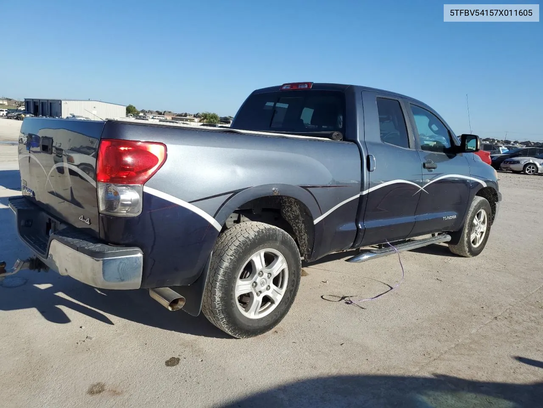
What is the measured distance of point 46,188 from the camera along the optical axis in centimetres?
330

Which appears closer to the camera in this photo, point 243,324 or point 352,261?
point 243,324

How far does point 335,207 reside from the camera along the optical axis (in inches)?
145

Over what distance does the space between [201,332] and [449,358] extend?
1.82 metres

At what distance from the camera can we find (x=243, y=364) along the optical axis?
2.94 metres

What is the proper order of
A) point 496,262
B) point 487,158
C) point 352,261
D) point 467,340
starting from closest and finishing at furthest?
point 467,340 < point 352,261 < point 496,262 < point 487,158

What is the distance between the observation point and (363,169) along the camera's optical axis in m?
3.88

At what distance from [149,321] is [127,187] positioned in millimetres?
1394

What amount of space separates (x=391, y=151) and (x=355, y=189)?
71 centimetres

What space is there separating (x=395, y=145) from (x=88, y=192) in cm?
290

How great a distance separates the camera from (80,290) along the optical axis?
3945 millimetres

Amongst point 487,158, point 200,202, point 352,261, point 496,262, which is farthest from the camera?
point 487,158

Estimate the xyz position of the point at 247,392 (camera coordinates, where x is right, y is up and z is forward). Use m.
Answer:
(-0.14, -1.12, 2.63)

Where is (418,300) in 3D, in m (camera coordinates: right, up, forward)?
(1.40, -0.92, 4.24)

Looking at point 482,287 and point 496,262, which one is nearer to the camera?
point 482,287

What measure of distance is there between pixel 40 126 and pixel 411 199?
338cm

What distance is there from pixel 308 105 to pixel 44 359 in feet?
10.3

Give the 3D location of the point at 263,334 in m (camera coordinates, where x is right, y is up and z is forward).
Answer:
(-0.06, -1.00, 3.39)

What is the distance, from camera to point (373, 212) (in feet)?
13.4

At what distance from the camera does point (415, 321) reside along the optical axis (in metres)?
3.77

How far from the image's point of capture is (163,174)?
259 centimetres

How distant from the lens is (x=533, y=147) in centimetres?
2361

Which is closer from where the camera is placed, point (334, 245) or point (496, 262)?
point (334, 245)
